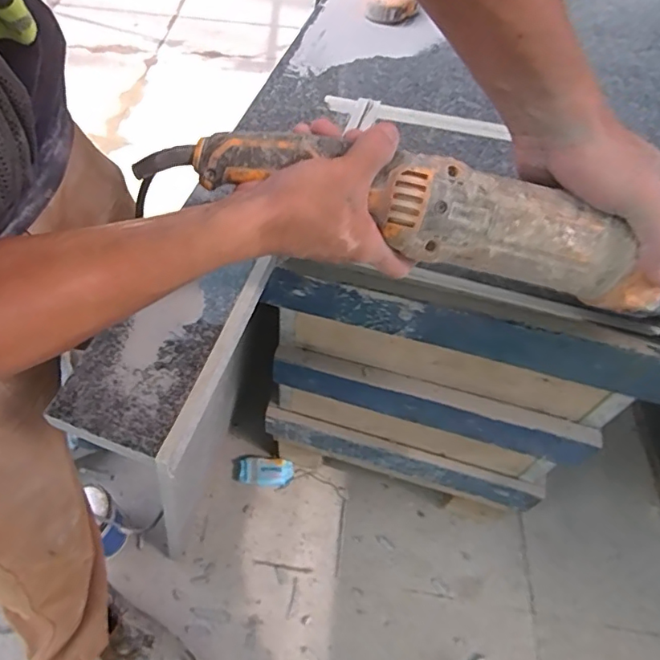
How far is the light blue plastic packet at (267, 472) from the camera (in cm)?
107.0
